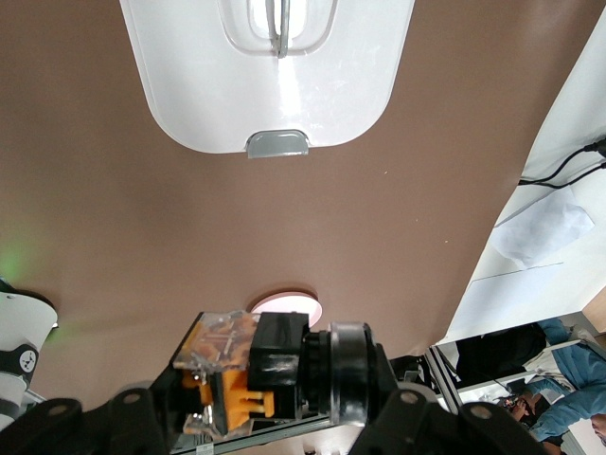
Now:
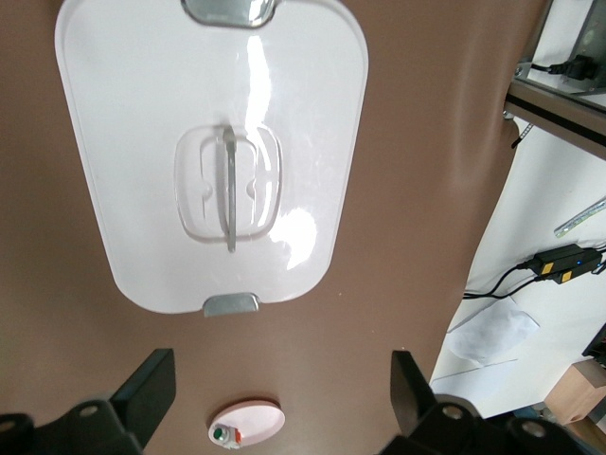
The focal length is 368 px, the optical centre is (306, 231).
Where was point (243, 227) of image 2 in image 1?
[295, 36]
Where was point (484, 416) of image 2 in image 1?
[518, 323]
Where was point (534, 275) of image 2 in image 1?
[602, 161]
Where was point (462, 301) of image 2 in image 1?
[516, 190]
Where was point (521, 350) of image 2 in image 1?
[569, 252]
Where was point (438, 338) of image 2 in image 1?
[484, 233]
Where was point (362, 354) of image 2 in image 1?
[403, 245]
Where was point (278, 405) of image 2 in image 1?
[316, 297]
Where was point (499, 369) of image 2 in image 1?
[542, 272]
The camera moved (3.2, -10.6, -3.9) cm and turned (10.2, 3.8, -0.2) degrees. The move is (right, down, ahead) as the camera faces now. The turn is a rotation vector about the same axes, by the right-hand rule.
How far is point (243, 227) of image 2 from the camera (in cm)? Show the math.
Match in image 1: (295, 36)
Lens distortion: small
With the camera's turn undone = (295, 36) rotated by (-10.2, -3.8, 0.2) degrees = (273, 113)
Shift in y = 113 - 227 = -114 px
Pixels from centre = 113 - 231 = -118 px
Depth = (focal length * move down - pixels from centre * move ahead) / shift = (368 * (-10.6) - (-118) * (-3.9)) / (-114) = (-3900.8 - 460.2) / (-114) = -4361 / (-114) = 38.3 cm
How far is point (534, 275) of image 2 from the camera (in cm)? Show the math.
Match in image 1: (602, 161)
Lens distortion: small
With the camera's turn undone = (602, 161) rotated by (-10.2, -3.8, 0.2) degrees = (559, 230)
Shift in y = 230 - 275 = -45 px
Pixels from centre = 230 - 231 = -1 px
Depth = (focal length * move down - pixels from centre * move ahead) / shift = (368 * (-10.6) - (-1) * (-3.9)) / (-45) = (-3900.8 - 3.9) / (-45) = -3904.7 / (-45) = 86.8 cm
